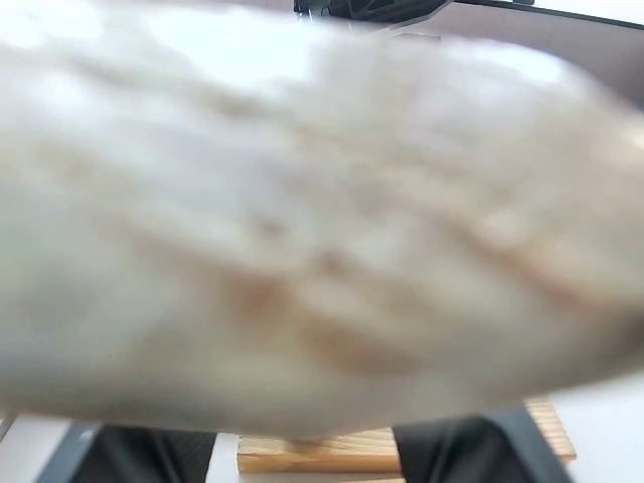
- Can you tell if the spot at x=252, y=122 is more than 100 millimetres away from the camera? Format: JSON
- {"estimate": false}
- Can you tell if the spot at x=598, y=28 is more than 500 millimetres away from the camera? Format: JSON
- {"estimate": true}
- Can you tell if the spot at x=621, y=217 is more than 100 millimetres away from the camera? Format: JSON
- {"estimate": false}
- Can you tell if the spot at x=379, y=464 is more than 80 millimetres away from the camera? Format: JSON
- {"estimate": true}
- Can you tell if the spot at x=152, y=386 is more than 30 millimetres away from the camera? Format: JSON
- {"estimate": true}
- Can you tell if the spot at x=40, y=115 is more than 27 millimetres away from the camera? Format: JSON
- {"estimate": true}
